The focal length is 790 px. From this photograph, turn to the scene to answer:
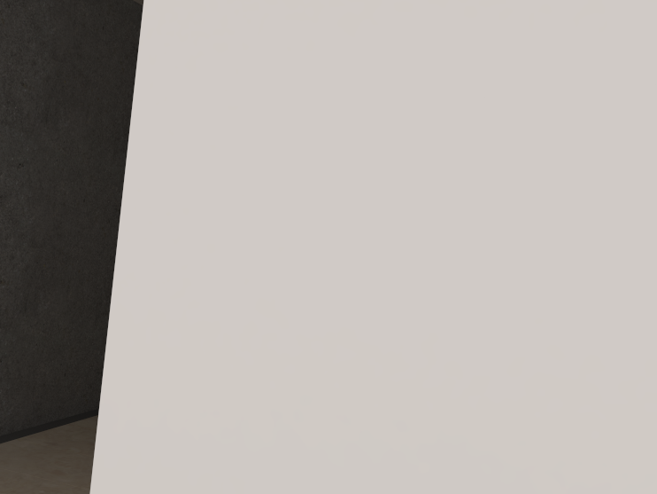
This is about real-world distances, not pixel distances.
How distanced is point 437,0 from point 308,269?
61 centimetres

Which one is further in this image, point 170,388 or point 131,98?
point 131,98

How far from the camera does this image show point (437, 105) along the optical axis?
1.56 m

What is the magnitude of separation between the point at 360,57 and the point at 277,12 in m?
0.22

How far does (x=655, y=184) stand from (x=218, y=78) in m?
0.93

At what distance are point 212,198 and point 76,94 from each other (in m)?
2.97

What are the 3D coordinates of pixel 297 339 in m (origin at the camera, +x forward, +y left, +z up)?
(1.64, 0.06, -0.19)

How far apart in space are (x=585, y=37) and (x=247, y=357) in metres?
0.94

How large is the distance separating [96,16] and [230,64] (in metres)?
3.08

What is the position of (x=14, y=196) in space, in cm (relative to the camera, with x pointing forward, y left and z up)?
(400, 159, 26)

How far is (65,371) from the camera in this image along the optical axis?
4529mm

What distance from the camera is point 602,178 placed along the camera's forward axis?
1.45m

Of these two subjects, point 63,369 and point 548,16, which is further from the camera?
point 63,369

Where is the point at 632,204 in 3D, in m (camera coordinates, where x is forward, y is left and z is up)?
(1.43, -0.56, 0.08)

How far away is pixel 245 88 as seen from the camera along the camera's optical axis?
5.57 ft

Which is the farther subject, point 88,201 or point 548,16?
point 88,201

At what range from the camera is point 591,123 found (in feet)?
4.78

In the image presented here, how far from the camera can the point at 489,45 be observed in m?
1.52

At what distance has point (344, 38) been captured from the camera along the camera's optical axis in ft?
5.33

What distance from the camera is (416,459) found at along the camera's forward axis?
1554mm

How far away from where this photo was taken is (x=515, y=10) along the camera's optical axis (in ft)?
4.95

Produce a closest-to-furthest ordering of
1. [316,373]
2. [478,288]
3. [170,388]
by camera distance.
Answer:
[478,288] → [316,373] → [170,388]

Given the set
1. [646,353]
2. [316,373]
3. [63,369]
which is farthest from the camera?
[63,369]
